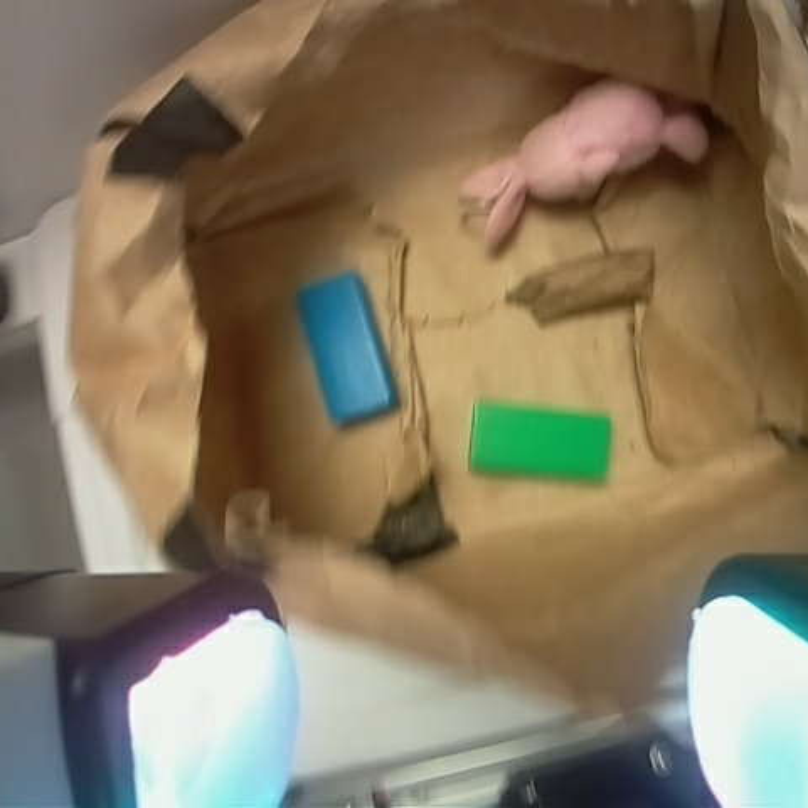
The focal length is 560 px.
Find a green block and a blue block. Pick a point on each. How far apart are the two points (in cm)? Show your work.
Green block: pixel (519, 441), depth ≈ 24.5 cm
Blue block: pixel (335, 307), depth ≈ 24.4 cm
Gap in the image plane ≈ 10.0 cm
Depth gap = 24.5 − 24.4 = 0.1 cm
Straight-line distance = √(gap in the image plane² + depth gap²) = √(10.0² + 0.1²) = 10.0 cm
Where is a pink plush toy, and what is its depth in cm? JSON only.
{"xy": [616, 125], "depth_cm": 21.7}
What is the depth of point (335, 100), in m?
0.227
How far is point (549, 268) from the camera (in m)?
0.250
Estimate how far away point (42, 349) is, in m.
0.267
